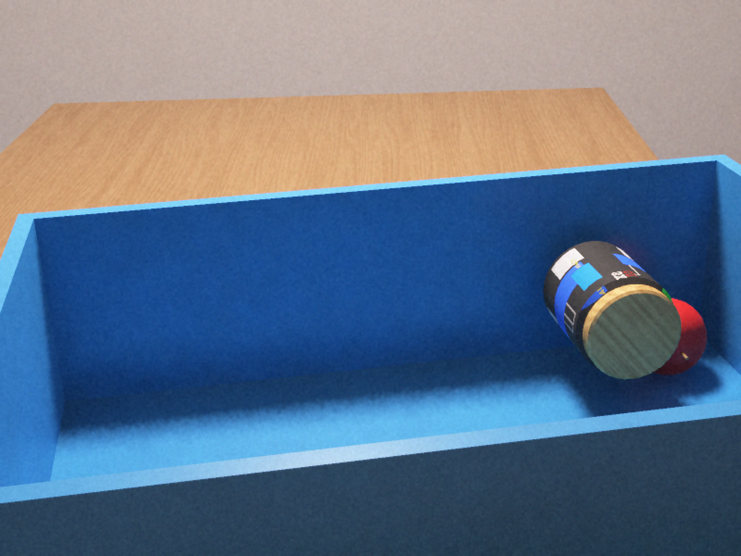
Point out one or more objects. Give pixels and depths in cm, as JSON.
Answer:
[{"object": "jar", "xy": [612, 309], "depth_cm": 80.4}]

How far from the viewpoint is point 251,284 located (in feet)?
2.926

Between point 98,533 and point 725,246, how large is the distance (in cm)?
61.5

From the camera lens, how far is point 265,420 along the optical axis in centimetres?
86.9

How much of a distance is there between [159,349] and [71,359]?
0.240ft

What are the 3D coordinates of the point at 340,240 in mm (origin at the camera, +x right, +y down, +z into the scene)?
(-25, -31, 889)

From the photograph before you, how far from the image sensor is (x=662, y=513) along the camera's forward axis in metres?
0.562

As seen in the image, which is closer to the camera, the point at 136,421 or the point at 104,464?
the point at 104,464

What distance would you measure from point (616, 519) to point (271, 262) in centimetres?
41.5

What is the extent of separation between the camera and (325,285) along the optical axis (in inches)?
35.58

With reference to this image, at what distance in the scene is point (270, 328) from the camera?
2.990 feet

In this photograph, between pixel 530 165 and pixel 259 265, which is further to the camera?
pixel 530 165

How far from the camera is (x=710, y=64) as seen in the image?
10.978 feet

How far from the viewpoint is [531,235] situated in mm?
916

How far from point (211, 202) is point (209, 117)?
0.904m

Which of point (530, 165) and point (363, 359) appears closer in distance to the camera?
point (363, 359)

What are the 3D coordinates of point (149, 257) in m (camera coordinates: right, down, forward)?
(-0.181, -0.017, 0.868)

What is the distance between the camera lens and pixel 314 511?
20.68 inches
